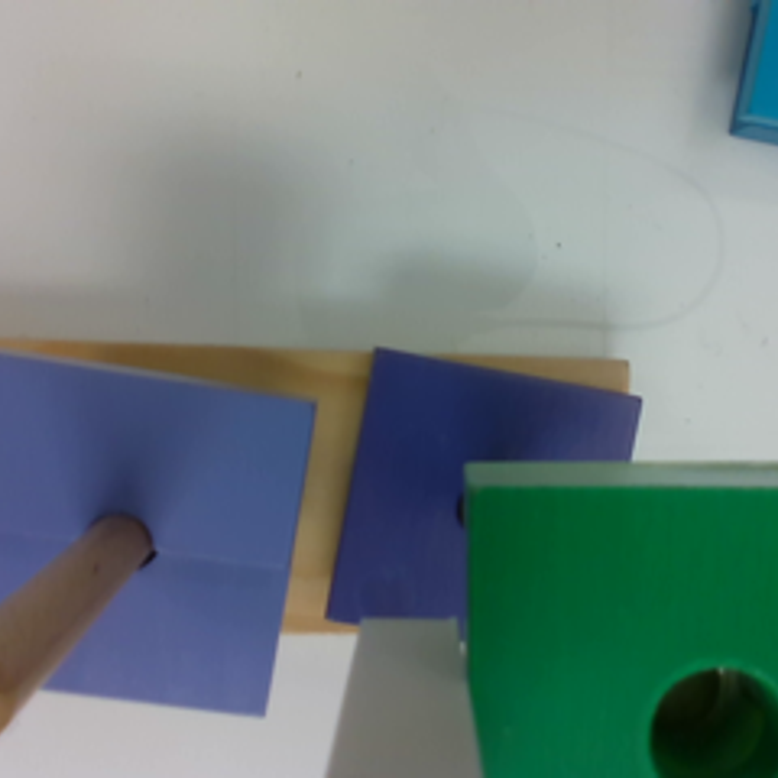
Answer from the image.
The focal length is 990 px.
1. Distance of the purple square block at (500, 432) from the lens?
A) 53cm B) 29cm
B)
